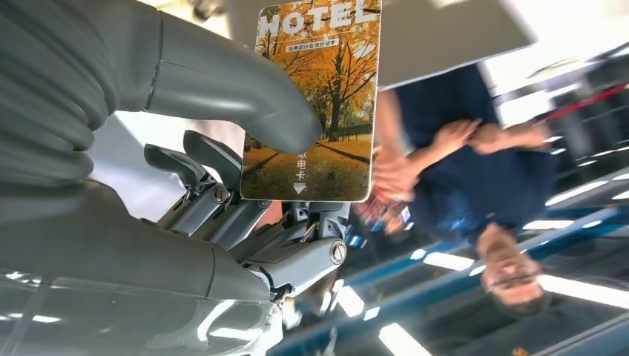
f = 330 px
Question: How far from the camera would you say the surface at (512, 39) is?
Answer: Approximately 49.2 cm.

